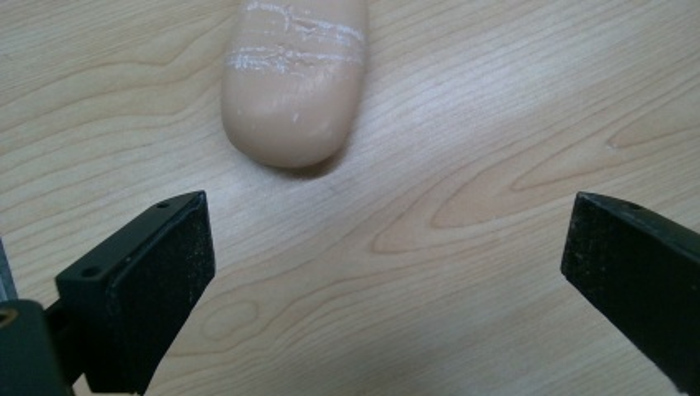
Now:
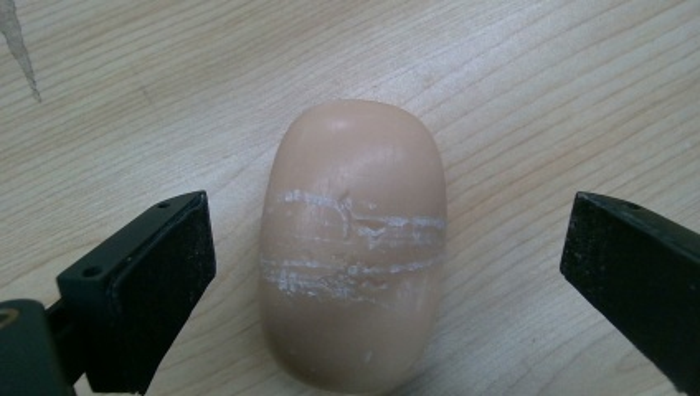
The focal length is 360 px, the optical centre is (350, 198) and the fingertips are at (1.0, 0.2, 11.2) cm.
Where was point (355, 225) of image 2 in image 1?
[293, 24]
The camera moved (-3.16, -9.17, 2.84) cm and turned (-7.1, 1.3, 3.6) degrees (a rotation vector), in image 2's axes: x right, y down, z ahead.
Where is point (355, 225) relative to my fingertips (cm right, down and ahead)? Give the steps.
Match in image 1: (293, 24)
Lens distortion: small
Corrected for the turn = (293, 24) rotated by (7.1, -1.3, -3.6) degrees = (267, -31)
Parallax in y = -31 - 225 = -256 px
Pixels from centre = -31 - 198 = -229 px
Depth = (focal length * move down - pixels from centre * move ahead) / parallax = (360 * (-9.17) - (-229) * 2.84) / (-256) = (-3301.2 - (-650.36)) / (-256) = -2650.84 / (-256) = 10.4 cm
Right of the camera = (x - centre x) * depth / focal length = (355 - 350) * 10.4 / 360 = 0.1 cm
Down from the camera = (y - centre y) * depth / focal length = (225 - 198) * 10.4 / 360 = 0.8 cm
Offset = (right, down, depth) - fingertips = (0.1, 0.8, 10.4) - (1.0, 0.2, 11.2) = (-0.9, 0.6, -0.8) cm
Between the fingers? yes
